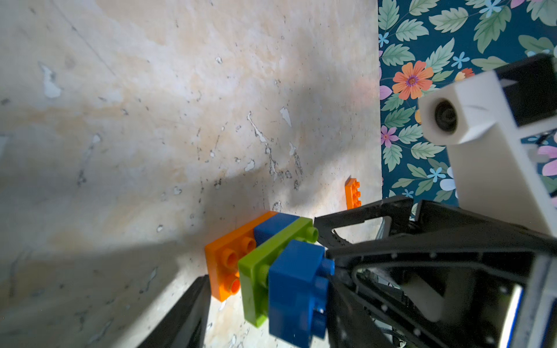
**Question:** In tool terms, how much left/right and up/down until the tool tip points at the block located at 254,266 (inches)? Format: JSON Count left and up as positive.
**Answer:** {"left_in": 0.3, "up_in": 0.6}

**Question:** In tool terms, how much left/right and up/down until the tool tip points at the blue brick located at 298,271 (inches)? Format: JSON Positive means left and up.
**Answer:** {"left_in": -0.5, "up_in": 0.7}

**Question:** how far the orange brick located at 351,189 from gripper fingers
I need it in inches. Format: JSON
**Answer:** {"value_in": 9.9}

